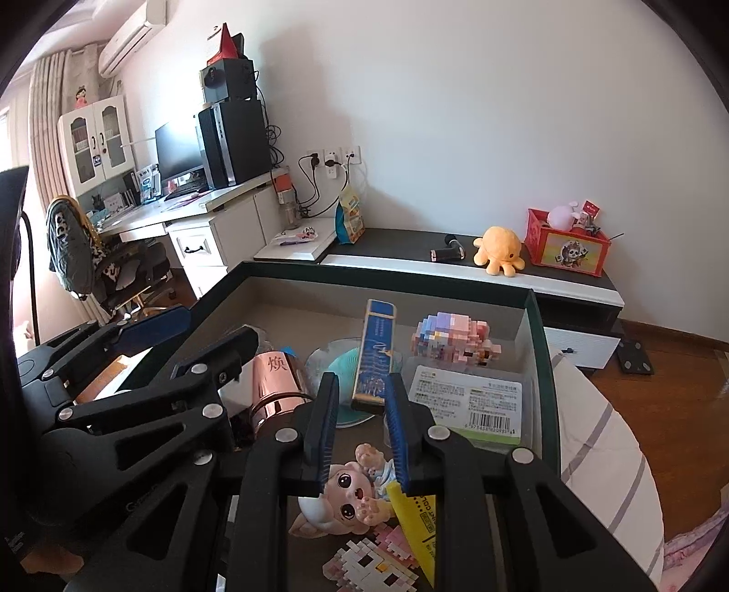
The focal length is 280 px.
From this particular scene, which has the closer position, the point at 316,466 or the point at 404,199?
the point at 316,466

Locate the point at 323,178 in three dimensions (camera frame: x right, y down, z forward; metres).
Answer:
(-0.161, -0.606, 1.172)

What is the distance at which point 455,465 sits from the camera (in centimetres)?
6.4

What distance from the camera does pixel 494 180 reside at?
0.959 meters

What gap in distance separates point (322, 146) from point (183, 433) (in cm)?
129.5

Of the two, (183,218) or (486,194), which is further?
(486,194)

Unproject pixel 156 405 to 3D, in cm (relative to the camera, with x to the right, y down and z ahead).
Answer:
(-7.2, 3.3, 7.7)

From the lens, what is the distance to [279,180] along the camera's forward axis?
1129 millimetres

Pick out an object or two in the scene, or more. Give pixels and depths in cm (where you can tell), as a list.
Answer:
- bin (542, 364): 14.6 cm
- blue box (376, 357)

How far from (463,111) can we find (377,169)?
0.448 metres

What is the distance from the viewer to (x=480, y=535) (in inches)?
1.60

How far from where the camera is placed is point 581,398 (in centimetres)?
16.5

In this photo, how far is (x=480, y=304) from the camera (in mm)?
216

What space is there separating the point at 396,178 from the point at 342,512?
47.31 inches

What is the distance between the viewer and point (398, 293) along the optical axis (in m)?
0.238

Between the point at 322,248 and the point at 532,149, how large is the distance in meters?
0.957

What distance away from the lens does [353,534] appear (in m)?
0.114

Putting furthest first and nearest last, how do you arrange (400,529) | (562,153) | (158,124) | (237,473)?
1. (158,124)
2. (562,153)
3. (400,529)
4. (237,473)
